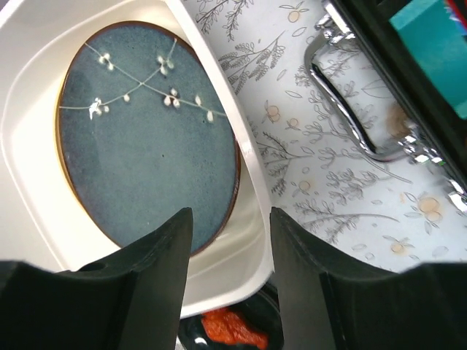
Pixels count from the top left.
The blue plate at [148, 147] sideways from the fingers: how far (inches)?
Left: 3.1 inches.
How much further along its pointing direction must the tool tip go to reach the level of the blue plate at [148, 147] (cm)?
11.3 centimetres.
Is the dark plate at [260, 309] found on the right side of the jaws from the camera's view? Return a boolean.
True
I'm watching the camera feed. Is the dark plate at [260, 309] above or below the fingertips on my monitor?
Below.
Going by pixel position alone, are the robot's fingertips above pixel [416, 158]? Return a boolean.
False.
